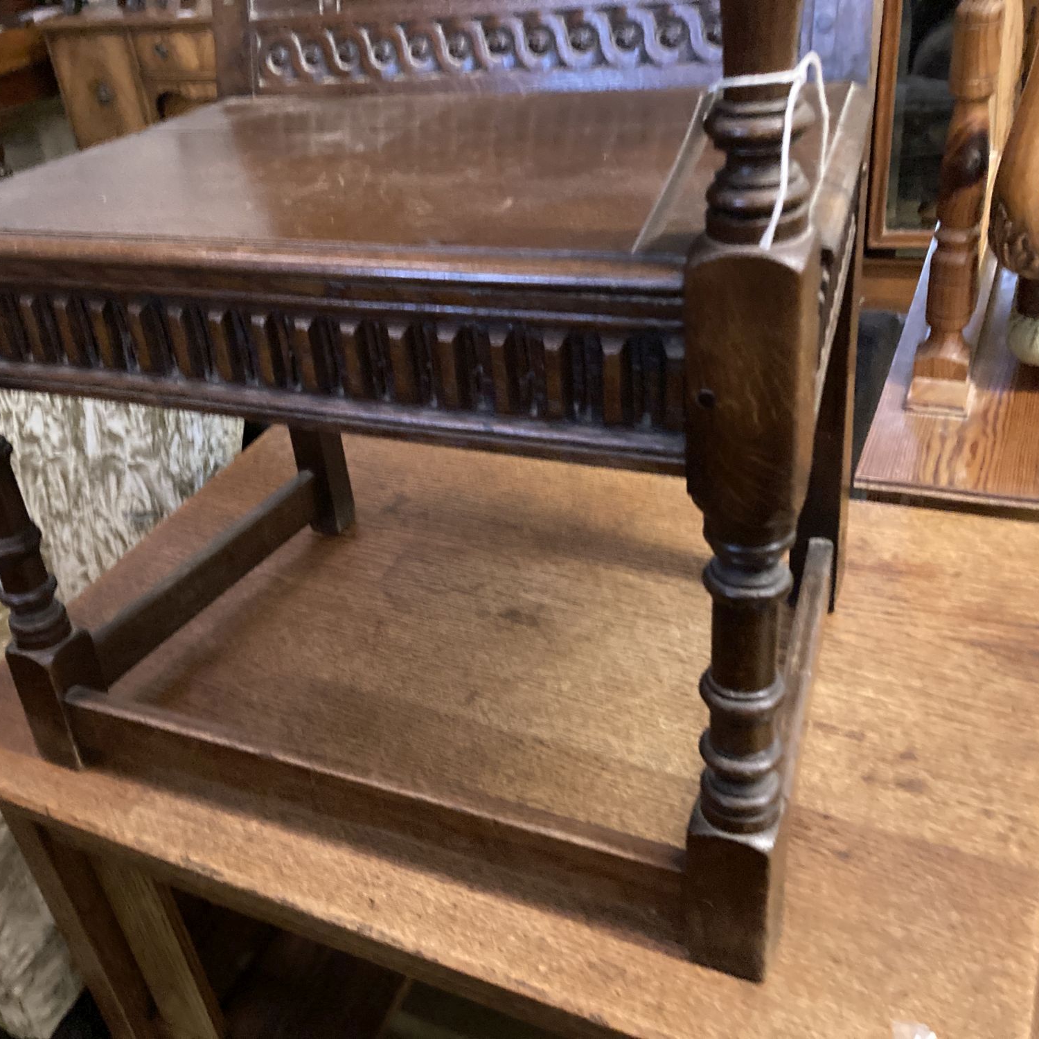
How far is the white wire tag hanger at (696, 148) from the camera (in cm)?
47.1
